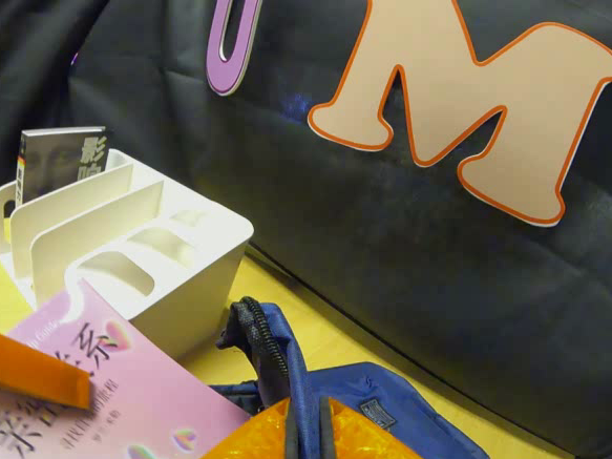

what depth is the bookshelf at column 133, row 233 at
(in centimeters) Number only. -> 34.1
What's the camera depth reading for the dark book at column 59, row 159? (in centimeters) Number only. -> 38.7
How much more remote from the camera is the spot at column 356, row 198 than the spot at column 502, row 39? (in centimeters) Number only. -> 19.3
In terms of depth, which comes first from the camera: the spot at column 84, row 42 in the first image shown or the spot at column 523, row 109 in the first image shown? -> spot at column 523, row 109 in the first image shown
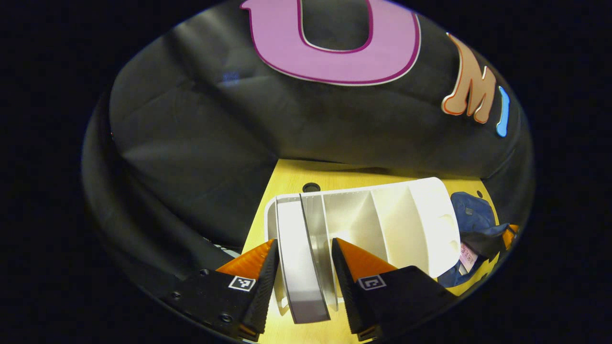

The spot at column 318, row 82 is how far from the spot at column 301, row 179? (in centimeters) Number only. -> 37.2
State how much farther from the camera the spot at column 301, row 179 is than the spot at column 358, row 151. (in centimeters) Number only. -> 14.8
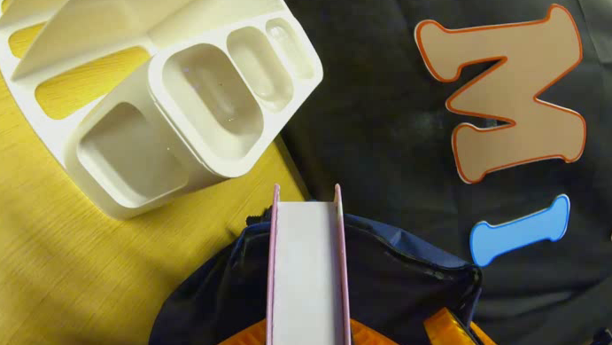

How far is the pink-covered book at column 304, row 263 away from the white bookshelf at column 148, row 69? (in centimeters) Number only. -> 13.5
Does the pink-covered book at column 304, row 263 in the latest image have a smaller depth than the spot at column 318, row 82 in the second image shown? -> Yes
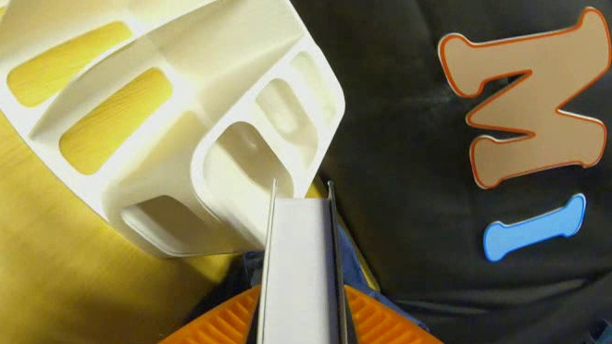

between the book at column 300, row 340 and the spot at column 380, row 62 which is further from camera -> spot at column 380, row 62
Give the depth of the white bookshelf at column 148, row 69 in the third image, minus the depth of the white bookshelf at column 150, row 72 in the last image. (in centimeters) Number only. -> -15.4
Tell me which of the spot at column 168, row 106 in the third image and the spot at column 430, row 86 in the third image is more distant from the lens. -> spot at column 430, row 86 in the third image
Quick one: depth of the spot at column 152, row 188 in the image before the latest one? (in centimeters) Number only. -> 17.6
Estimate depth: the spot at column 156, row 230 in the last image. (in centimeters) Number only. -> 21.2
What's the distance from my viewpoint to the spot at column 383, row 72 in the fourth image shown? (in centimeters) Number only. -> 40.7
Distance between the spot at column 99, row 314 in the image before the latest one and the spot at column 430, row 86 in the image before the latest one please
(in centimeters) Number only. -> 51.0
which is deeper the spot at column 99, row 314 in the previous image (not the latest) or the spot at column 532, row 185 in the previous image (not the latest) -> spot at column 532, row 185 in the previous image (not the latest)
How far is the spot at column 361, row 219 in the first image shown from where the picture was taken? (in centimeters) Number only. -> 47.0
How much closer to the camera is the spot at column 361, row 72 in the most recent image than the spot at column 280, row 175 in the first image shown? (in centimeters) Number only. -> 12.0
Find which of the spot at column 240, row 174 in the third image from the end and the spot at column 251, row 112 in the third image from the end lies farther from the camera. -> spot at column 240, row 174 in the third image from the end
